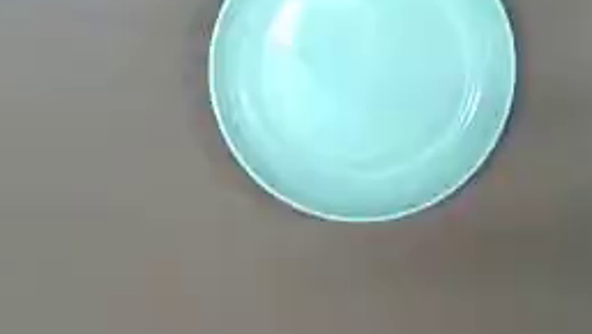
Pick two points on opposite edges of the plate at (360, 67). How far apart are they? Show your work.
Actual size ≈ 20.2 cm
Edges: (208, 69), (517, 69)
Size in pixels = 517 - 208 = 309 px
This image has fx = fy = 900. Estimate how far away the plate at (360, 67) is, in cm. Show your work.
Depth = focal length * actual size / size in pixels = 900 * 20.2 / 309 = 58.8 cm
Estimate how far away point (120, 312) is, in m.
0.635
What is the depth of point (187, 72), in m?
0.609
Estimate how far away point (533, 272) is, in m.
0.624
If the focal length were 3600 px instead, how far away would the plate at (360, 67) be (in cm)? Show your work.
Depth = focal length * actual size / size in pixels = 3600 * 20.2 / 309 = 235.3 cm
